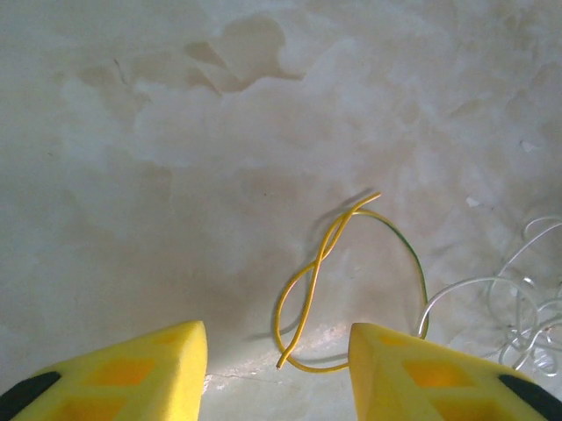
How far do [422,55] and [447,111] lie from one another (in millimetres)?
29

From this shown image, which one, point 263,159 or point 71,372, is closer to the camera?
point 71,372

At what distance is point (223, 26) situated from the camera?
12.8 cm

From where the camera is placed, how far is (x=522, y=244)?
182 mm

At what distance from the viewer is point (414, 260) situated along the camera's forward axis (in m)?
0.156

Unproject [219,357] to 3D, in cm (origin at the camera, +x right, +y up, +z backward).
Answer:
(-2.0, -5.2, -12.4)

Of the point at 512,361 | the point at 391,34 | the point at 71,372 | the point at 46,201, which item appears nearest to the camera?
the point at 71,372

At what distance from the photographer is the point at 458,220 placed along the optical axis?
6.55 inches

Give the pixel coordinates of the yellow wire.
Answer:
[326,246]

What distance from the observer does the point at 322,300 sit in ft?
0.458

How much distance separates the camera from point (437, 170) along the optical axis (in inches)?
6.39

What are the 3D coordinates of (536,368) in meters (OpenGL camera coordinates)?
(0.140, -0.083, -0.182)

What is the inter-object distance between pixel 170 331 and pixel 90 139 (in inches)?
2.72

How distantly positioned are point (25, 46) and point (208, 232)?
0.268ft

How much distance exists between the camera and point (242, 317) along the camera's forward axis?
128mm

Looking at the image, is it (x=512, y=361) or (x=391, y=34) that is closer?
(x=391, y=34)

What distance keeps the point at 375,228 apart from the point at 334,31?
0.086 meters

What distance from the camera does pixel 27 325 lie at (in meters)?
0.104
